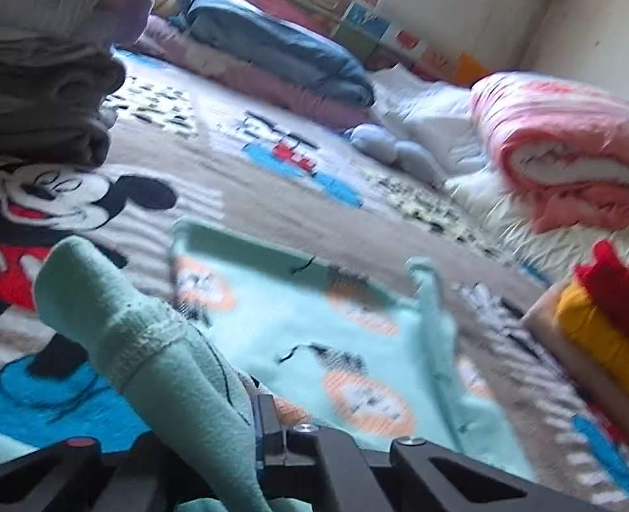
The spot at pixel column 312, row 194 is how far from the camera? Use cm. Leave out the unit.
59.8
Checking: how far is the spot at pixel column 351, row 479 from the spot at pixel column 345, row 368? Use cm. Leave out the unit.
21.4
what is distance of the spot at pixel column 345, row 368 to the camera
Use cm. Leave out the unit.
29.2
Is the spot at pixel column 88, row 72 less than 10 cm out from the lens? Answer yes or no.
no
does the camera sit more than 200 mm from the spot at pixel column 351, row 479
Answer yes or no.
no
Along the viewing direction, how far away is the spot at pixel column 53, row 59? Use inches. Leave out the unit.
12.5
